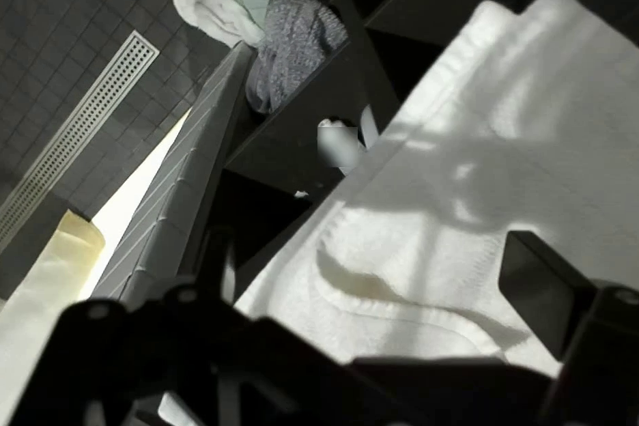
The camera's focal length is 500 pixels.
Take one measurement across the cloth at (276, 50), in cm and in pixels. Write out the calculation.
Real size ≈ 16.2 cm
Edges: (246, 82), (322, 4)
Size in the image = √((322 - 246)² + (82 - 4)²) = 109 px
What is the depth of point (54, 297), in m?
1.161
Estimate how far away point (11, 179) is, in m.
1.368
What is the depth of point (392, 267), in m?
0.217
